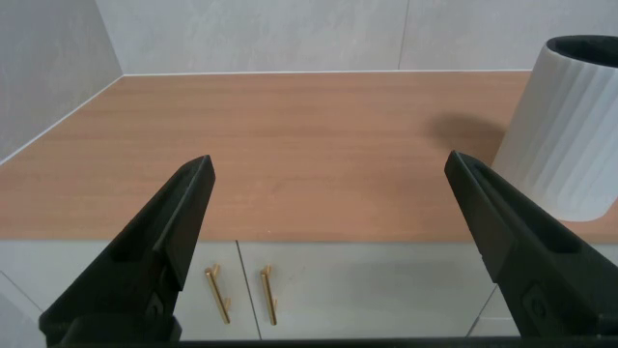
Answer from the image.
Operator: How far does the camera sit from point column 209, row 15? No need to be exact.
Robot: about 80 centimeters
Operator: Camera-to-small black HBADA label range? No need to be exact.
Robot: no small black HBADA label in view
